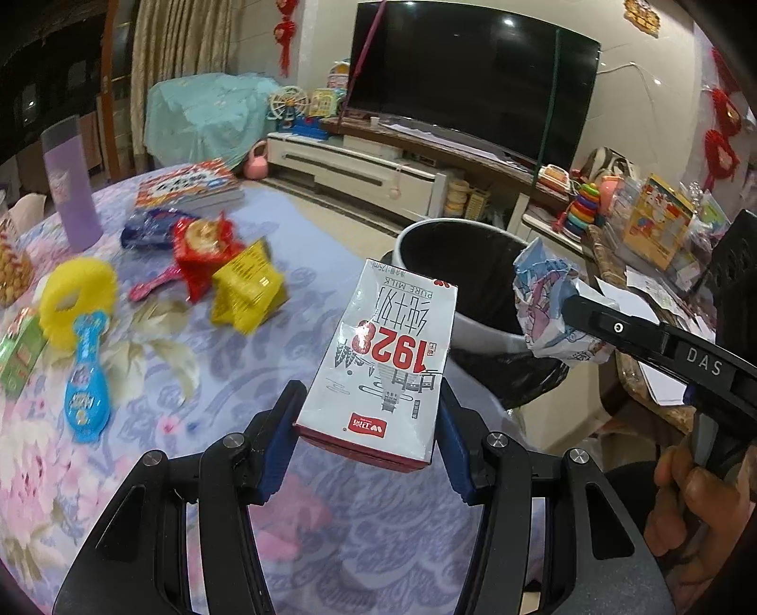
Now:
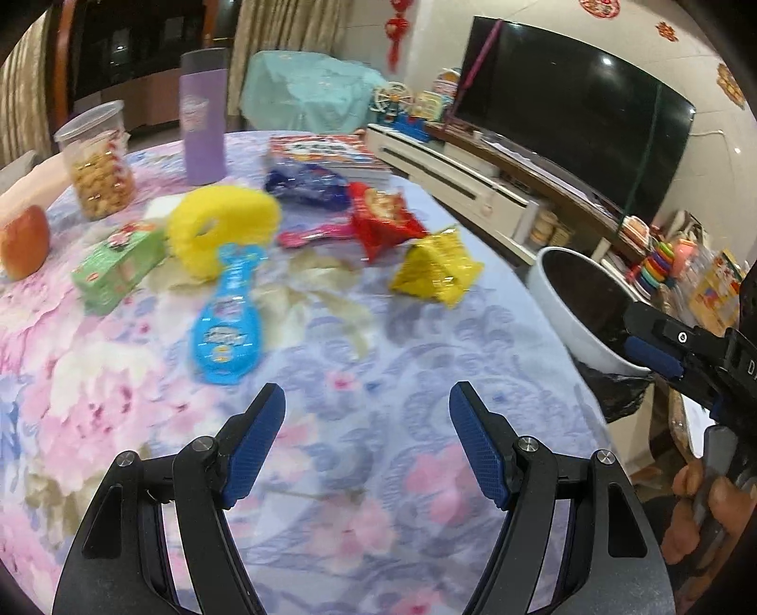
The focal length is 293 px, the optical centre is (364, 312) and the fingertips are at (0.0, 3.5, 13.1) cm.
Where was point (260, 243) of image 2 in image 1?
[104, 307]
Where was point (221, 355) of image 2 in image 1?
[81, 418]
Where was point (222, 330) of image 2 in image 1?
[79, 396]
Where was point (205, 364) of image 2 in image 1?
[75, 428]
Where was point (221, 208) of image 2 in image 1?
[68, 285]
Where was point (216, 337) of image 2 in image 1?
[76, 403]
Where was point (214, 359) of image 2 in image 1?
[78, 423]
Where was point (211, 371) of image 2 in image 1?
[79, 433]
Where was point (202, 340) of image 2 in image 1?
[69, 408]
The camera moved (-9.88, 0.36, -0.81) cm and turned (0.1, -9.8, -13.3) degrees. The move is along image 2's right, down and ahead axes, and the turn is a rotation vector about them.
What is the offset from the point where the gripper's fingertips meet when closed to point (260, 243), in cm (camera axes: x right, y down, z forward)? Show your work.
In image 1: (104, 307)
Lens distortion: too large to triangulate
Depth by eye ≈ 22.3 cm
Right of the camera ≈ -8.4 cm
Down from the camera ≈ -5.6 cm
From the fingertips = (right, down, depth) - fingertips = (-8.4, -5.6, 22.3) - (0.0, 3.5, 13.1) = (-8.4, -9.1, 9.2) cm
Would closing now pinch that exact spot? no
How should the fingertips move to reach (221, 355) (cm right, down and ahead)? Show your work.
In image 1: (81, 418)
Lens distortion: too large to triangulate
Depth by eye ≈ 15.8 cm
Right of the camera ≈ -8.5 cm
Down from the camera ≈ 2.5 cm
From the fingertips = (right, down, depth) - fingertips = (-8.5, 2.5, 15.8) - (0.0, 3.5, 13.1) = (-8.5, -1.0, 2.7) cm
Would closing now pinch that exact spot? no
